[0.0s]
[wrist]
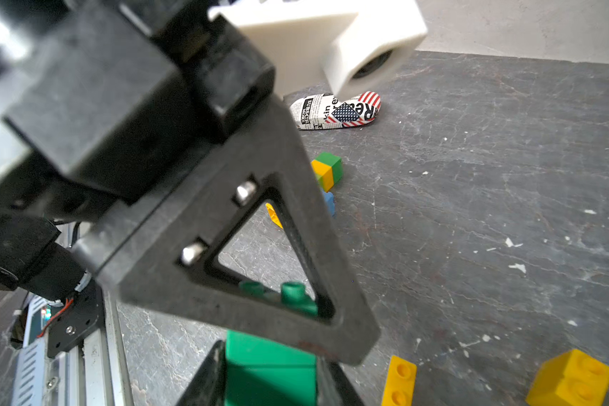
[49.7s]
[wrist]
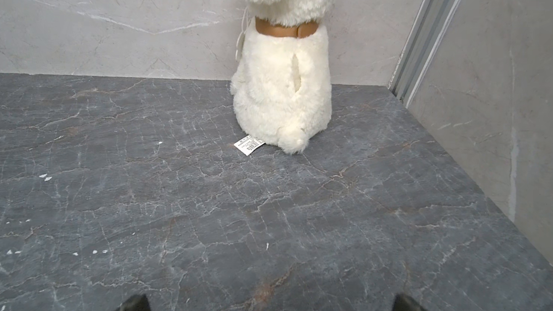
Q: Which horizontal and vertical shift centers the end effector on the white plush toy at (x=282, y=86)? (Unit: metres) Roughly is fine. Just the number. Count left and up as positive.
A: [-0.01, +0.04]
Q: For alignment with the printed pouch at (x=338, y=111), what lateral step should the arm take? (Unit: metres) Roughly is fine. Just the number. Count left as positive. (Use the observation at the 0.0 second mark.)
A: -0.10
